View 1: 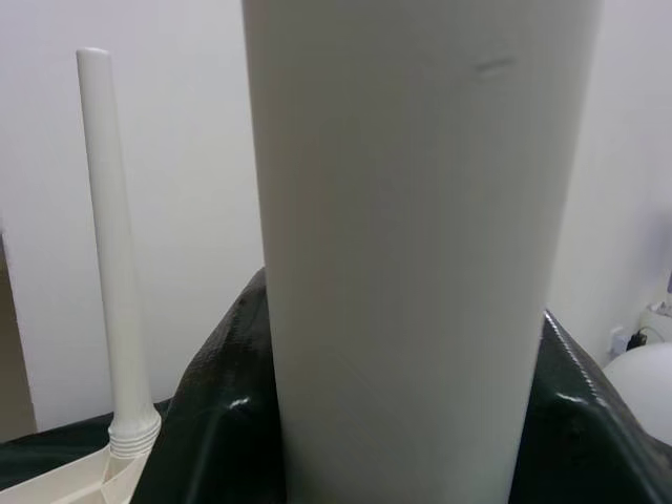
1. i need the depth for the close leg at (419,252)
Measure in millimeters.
It's 53 mm away.
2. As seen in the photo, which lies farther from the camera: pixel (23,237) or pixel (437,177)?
Pixel (23,237).
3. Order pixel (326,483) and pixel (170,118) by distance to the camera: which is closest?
Pixel (326,483) sits closer.
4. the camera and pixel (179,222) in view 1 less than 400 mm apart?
no
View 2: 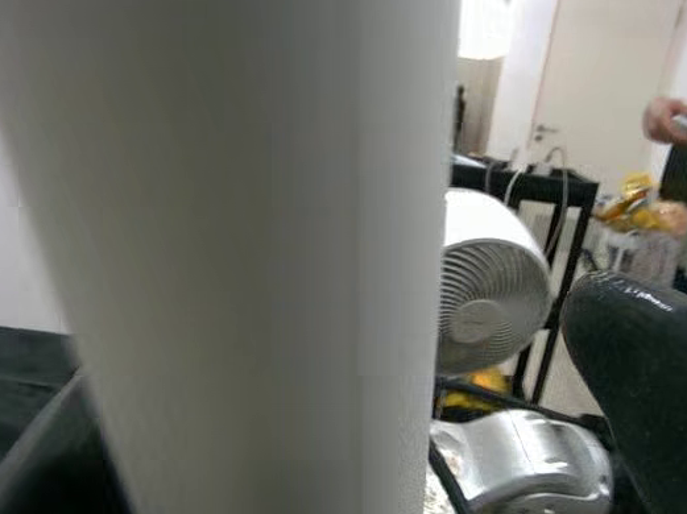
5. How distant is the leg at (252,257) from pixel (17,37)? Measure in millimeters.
approx 27 mm
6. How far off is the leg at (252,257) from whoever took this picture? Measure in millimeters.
Roughly 50 mm from the viewpoint.
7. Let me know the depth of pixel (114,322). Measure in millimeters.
Pixel (114,322) sits about 55 mm away.
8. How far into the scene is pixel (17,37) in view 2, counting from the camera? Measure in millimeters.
I'd say 46 mm.
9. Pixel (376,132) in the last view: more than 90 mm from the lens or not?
no
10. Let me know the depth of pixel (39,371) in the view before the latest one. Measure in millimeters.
429 mm from the camera.
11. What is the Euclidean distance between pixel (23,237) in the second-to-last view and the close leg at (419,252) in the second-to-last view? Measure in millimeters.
About 474 mm apart.
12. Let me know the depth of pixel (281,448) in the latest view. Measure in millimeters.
59 mm, roughly.
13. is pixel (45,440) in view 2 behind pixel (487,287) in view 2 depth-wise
no
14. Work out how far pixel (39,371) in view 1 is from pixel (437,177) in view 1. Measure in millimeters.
Estimated: 515 mm.
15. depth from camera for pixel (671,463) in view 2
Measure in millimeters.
The camera is 67 mm from pixel (671,463) in view 2.
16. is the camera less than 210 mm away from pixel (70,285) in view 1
no
